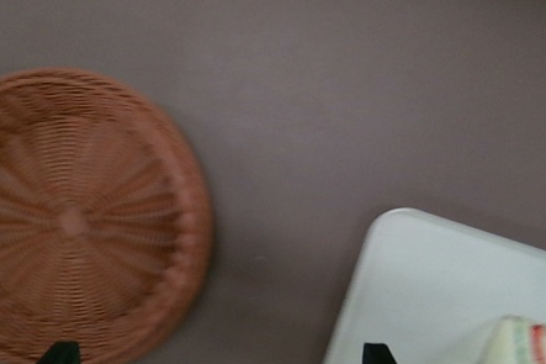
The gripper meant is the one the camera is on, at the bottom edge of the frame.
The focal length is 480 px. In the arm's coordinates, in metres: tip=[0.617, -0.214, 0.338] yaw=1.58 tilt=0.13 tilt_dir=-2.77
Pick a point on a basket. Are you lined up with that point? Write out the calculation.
Basket: at (58, 207)
Going straight down, the gripper lands at: (262, 231)
Offset right in the image ≈ -0.210 m
Offset up in the image ≈ 0.027 m
Image right, in the arm's axes = (cos(yaw), sin(yaw)) = (cos(1.58), sin(1.58)) = (-0.009, 1.000)
Image up, in the arm's axes = (-sin(yaw), cos(yaw)) = (-1.000, -0.009)
Move = offset right × image right + offset up × image up = -0.210 × (-0.009, 1.000) + 0.027 × (-1.000, -0.009) = (-0.025, -0.210) m
Goal = tip + move = (0.617, -0.214) + (-0.025, -0.210) = (0.592, -0.424) m
Length of the move = √((-0.025)² + (-0.210)²) = 0.211 m
Lined up (within 0.02 m)? 0.211 ≥ 0.02, so no
